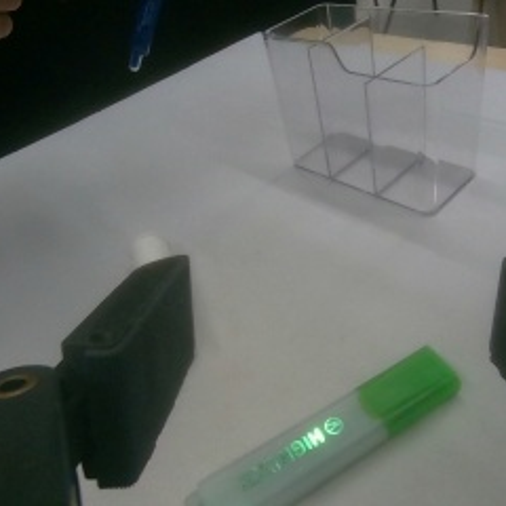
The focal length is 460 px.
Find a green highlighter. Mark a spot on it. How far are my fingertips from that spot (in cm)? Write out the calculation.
Where the fingertips would meet: pixel (337, 279), depth ≈ 11.2 cm
Green highlighter: pixel (329, 437), depth ≈ 18.2 cm
Ahead = object depth − fingertip depth = 18.2 − 11.2 = 7.0 cm
Right of the fingertips ≈ 0.3 cm
Down from the fingertips ≈ 6.7 cm
Distance = √(ahead² + right² + down²) = √(7.0² + 0.3² + 6.7²) = 9.7 cm
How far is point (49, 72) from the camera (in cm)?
61.6
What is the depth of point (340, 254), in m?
0.280
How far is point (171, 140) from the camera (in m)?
0.435
